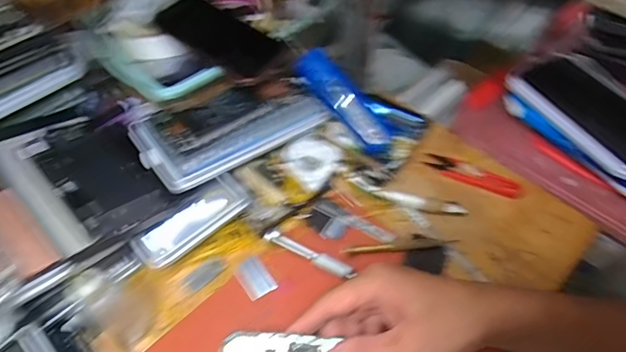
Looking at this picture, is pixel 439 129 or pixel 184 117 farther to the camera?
pixel 439 129

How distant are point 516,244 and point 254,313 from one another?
0.254m

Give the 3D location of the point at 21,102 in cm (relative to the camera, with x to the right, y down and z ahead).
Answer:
(-28.5, -7.2, 42.1)

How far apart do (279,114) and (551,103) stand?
0.985 ft

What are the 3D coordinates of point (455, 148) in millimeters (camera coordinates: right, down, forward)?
(157, -30, 472)

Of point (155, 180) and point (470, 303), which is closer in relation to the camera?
point (470, 303)

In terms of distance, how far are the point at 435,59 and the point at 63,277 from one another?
0.605m

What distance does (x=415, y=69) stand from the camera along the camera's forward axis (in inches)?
27.02

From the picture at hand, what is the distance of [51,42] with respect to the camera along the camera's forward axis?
1.427 feet

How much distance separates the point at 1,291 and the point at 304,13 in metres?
0.428

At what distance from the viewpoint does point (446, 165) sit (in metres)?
0.462

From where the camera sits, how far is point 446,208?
42.4 cm

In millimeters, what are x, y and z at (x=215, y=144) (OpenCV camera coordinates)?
(-95, -31, 419)

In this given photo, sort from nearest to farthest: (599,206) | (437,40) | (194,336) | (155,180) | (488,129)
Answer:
1. (194,336)
2. (155,180)
3. (599,206)
4. (488,129)
5. (437,40)

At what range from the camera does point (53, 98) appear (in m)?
0.445

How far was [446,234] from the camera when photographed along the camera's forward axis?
16.14 inches

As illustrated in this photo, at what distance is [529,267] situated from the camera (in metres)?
0.394

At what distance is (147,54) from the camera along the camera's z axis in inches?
18.37

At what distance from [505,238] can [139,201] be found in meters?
0.346

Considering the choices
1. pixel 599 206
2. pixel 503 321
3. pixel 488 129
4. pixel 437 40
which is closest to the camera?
pixel 503 321

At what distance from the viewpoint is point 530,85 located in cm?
48.8

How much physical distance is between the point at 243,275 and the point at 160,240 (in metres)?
0.081

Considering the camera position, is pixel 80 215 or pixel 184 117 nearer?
pixel 80 215
